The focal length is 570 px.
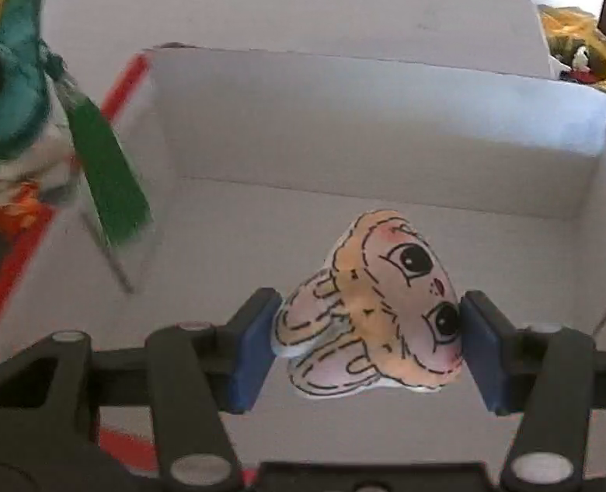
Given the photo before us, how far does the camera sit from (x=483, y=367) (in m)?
0.109

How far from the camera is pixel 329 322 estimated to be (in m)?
0.130

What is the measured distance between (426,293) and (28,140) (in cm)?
12.3

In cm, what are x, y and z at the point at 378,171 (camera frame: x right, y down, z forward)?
(4.7, -4.6, 35.6)

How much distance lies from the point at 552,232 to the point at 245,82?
0.698 feet

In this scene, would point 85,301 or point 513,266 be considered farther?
point 513,266

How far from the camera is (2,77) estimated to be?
0.150 meters

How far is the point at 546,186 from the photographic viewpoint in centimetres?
32.8

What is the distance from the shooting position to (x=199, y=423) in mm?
72

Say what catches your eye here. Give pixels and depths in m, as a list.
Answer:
- flat bunny-face charm (375,315): 0.129 m
- open box (589,144): 0.293 m

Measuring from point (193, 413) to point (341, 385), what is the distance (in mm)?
62

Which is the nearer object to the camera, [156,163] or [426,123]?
[426,123]

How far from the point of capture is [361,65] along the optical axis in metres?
0.299

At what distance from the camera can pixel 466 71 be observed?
0.283 meters

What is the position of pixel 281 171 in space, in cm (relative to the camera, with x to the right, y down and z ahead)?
(-1.4, -4.9, 37.8)

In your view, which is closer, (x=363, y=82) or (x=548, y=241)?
(x=363, y=82)

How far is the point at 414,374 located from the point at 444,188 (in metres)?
0.242

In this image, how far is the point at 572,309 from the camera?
1.030ft
